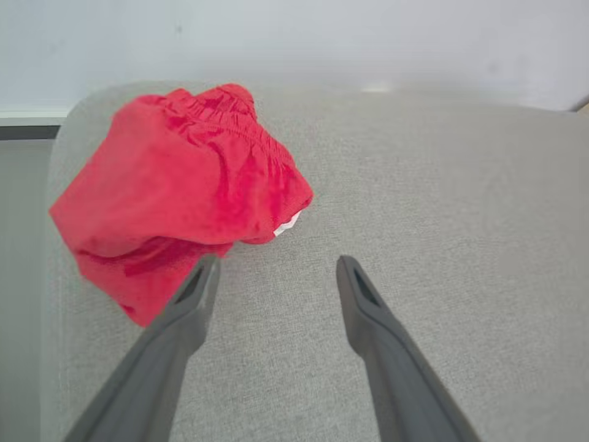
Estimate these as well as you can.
How far do you reckon the light grey seat at pixel (442, 245) is from the point at (473, 222), in metres? Number only. 0.049
Need depth of the point at (291, 382) from the camera. (in metres) Number only. 0.199
Measure the point at (21, 401) to the point at (240, 368), straight line. (in metres) Number only. 0.451
Would you say the point at (307, 341) or the light grey seat at pixel (442, 245) is farther from the camera? light grey seat at pixel (442, 245)
What is the depth value of the point at (387, 135), in metres? Number only. 0.328
